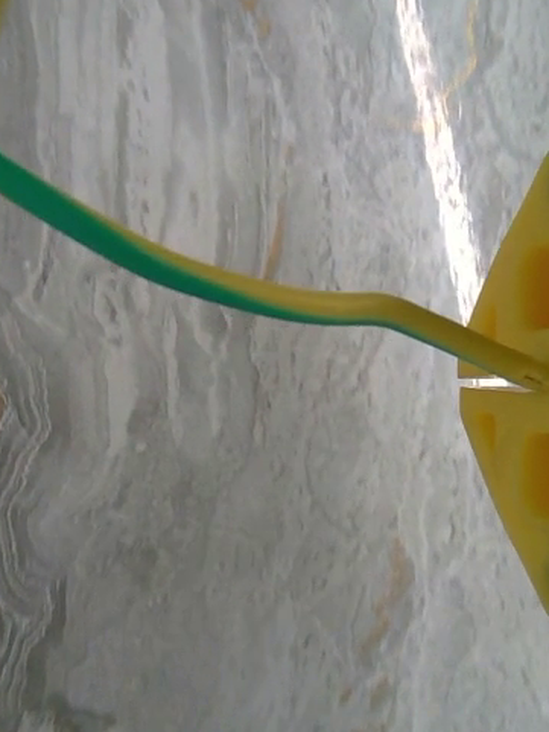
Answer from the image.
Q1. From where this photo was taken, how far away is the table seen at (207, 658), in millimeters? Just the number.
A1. 155

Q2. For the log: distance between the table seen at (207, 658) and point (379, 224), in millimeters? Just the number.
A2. 123

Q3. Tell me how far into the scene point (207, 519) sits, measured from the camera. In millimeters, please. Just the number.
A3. 154

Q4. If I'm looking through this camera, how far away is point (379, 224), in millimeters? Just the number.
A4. 159

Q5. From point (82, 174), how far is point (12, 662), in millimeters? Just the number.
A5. 125

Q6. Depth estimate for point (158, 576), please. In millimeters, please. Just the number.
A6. 153

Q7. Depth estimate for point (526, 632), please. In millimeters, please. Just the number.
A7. 166

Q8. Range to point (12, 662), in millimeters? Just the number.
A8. 149

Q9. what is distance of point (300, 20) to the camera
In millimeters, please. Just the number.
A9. 155

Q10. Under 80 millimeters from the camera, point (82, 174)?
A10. nope

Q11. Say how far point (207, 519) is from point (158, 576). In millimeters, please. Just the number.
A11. 19

